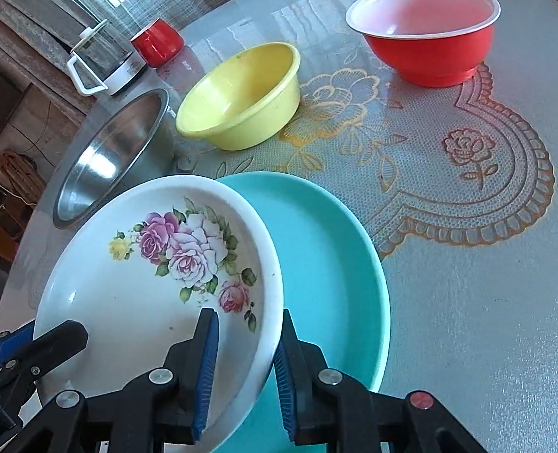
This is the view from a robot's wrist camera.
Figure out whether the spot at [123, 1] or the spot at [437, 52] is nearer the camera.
the spot at [437, 52]

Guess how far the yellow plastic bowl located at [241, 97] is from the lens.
27.0 cm

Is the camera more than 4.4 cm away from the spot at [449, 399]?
yep

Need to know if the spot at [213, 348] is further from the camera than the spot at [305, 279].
nope

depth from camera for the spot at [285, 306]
15.1 cm

